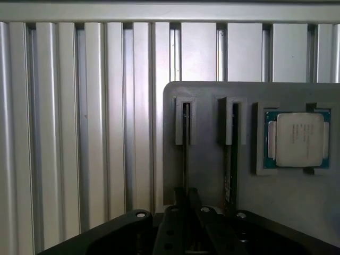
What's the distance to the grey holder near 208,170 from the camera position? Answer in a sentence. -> It's roughly 17.2 centimetres from the lens.
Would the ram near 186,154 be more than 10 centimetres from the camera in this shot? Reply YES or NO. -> YES
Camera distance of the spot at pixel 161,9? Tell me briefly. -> 17.5 centimetres.
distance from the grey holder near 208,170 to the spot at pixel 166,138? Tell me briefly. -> About 4.3 centimetres, straight-line.
